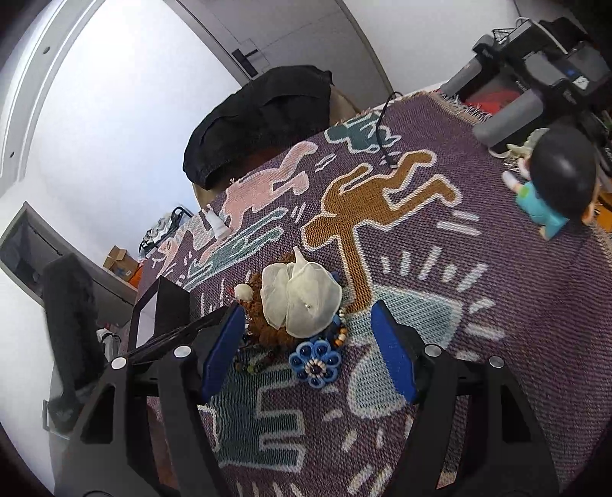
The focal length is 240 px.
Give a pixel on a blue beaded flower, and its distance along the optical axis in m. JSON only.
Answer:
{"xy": [316, 363], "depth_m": 0.158}

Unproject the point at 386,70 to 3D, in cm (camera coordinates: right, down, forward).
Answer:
(54.8, -119.4, 121.6)

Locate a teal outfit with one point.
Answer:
(539, 209)

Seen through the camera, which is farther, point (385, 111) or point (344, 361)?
point (385, 111)

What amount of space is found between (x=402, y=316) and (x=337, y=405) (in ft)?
0.277

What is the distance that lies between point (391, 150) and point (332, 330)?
0.793 feet

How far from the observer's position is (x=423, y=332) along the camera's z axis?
14.5 cm

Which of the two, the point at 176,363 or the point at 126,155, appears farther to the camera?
the point at 126,155

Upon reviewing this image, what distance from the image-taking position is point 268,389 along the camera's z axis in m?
0.183

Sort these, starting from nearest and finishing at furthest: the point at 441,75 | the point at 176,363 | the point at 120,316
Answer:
the point at 176,363 < the point at 441,75 < the point at 120,316

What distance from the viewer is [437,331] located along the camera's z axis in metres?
0.140

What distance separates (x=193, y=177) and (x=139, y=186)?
1.557 metres

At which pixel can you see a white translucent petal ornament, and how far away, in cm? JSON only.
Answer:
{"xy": [302, 302], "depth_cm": 18.6}

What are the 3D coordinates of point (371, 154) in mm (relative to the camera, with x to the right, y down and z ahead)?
(89, -124, 298)

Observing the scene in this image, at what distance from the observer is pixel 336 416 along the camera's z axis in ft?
0.458

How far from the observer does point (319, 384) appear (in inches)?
6.26

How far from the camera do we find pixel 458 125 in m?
0.239

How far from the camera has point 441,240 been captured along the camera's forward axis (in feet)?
0.583

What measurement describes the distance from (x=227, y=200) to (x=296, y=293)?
12.64 inches

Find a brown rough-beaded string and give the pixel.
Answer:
(250,367)

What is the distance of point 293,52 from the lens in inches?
44.68
